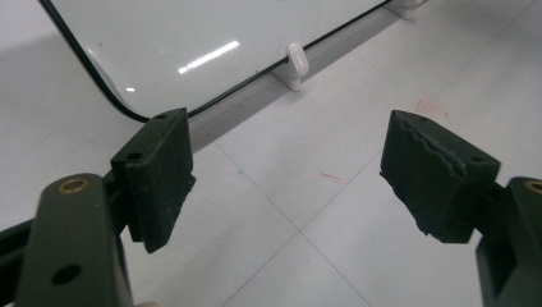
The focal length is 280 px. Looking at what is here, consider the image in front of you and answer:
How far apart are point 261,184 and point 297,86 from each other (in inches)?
3.33

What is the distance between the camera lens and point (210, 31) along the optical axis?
0.516 ft

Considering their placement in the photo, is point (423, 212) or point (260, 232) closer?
point (423, 212)

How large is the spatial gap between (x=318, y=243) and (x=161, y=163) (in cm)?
10.6

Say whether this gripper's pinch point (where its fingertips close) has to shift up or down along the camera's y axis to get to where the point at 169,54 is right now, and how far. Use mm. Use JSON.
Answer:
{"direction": "up", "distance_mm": 48}

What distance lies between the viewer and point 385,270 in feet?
0.498

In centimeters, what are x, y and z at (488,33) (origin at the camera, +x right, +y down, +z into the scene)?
(23.4, -12.9, 29.6)

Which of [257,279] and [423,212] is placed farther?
[257,279]

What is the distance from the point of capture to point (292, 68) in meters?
0.195

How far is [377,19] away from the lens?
0.281 meters

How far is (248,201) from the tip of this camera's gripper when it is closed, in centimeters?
6.7

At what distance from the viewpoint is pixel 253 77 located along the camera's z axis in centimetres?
17.9

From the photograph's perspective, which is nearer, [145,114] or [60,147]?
[145,114]

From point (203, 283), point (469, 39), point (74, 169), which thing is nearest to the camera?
point (203, 283)

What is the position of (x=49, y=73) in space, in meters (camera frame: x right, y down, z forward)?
(-0.157, -0.057, 0.195)

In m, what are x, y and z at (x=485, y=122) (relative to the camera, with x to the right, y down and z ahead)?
(0.173, -0.026, 0.222)

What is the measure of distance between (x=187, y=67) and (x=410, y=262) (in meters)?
0.166

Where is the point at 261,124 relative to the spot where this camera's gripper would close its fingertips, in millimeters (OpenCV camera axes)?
(-12, -16, 86)

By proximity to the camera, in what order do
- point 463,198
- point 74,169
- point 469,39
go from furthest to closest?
point 469,39 > point 74,169 > point 463,198

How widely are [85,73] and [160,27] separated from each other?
0.096 m

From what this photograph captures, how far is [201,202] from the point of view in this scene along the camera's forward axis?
6.29 inches

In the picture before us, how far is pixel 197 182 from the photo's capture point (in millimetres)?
166

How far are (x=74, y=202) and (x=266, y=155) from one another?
12.4cm

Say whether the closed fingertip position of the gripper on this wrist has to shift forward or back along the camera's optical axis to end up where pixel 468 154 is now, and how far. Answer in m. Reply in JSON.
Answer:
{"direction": "back", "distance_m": 0.033}

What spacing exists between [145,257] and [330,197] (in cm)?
10.9

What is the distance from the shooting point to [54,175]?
0.157m

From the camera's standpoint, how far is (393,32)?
10.76 inches
